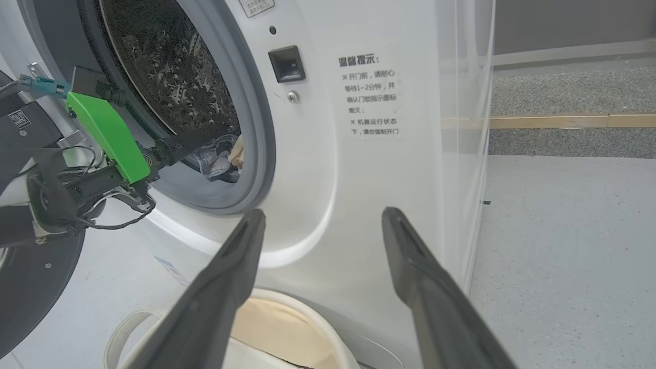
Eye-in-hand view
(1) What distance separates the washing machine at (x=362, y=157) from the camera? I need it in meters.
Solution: 0.19 m
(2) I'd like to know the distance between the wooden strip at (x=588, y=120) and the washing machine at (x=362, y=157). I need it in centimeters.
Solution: 76 cm
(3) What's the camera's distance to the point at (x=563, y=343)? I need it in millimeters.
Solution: 433 mm
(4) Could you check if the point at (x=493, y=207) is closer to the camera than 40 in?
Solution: Yes
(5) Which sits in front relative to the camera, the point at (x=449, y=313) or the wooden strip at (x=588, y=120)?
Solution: The point at (x=449, y=313)
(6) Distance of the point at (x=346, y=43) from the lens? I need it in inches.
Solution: 6 in
